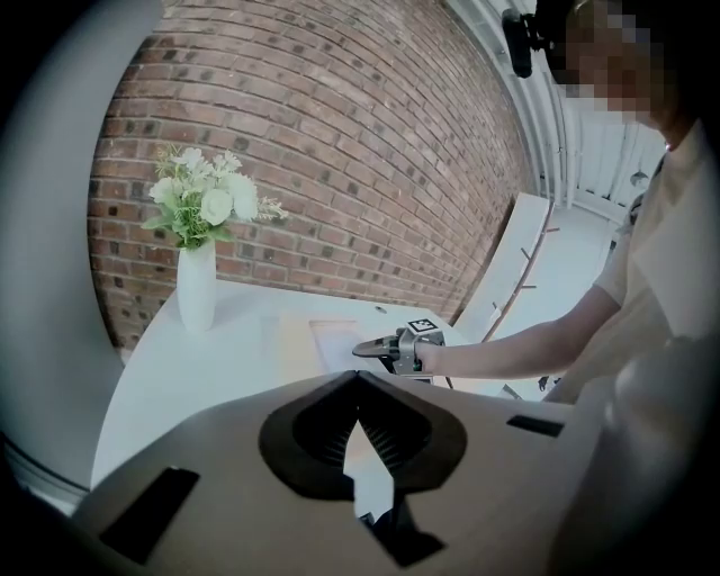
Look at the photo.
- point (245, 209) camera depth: 19 centimetres
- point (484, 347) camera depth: 25 centimetres
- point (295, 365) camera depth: 27 centimetres
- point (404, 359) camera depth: 29 centimetres
